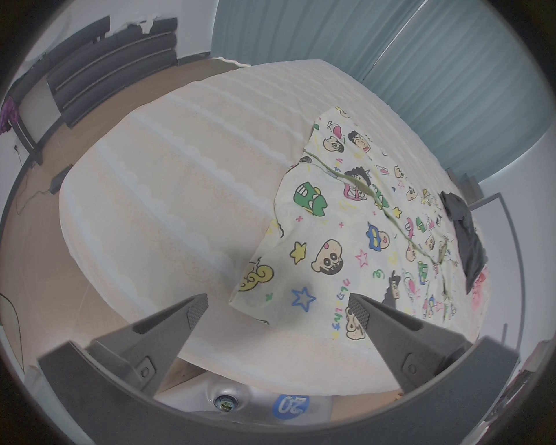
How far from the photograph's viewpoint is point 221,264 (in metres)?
0.132

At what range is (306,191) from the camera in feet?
0.600

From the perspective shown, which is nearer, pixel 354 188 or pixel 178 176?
pixel 178 176

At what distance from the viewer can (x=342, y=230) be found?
0.172 m

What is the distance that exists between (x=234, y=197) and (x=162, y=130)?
0.520ft

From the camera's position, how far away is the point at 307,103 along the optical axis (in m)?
0.307

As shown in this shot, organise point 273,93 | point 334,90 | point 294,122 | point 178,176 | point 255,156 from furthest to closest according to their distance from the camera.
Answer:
point 334,90 > point 273,93 > point 294,122 > point 255,156 > point 178,176

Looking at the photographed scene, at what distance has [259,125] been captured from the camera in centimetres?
22.2

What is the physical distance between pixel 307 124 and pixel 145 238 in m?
0.319

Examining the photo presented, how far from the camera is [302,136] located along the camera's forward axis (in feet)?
0.793

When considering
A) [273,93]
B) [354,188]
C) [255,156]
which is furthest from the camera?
[273,93]

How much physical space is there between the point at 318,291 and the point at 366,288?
6.6 cm

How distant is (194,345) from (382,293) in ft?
0.741

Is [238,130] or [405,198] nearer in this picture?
[238,130]

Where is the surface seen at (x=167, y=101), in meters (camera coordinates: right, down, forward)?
(-0.200, -0.220, 0.187)

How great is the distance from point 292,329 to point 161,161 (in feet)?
0.791

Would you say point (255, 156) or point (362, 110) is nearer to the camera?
point (255, 156)

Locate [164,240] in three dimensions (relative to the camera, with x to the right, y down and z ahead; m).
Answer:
(-0.107, 0.017, 0.122)

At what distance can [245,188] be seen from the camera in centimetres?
17.1

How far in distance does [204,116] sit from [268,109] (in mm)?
124

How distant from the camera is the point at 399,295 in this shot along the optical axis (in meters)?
0.177

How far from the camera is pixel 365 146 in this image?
299 millimetres

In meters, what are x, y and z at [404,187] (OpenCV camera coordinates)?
(0.319, -0.087, 0.302)
